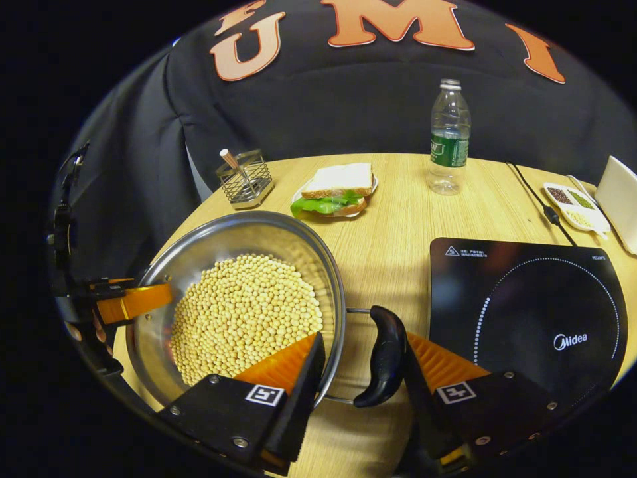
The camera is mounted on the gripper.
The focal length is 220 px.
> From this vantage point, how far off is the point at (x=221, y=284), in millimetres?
242 millimetres
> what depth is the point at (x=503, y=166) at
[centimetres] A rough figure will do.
35 centimetres
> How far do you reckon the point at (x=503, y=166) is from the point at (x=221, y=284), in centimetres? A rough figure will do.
63 centimetres
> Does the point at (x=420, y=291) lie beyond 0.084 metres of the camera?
yes
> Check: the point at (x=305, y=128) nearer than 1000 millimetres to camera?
yes
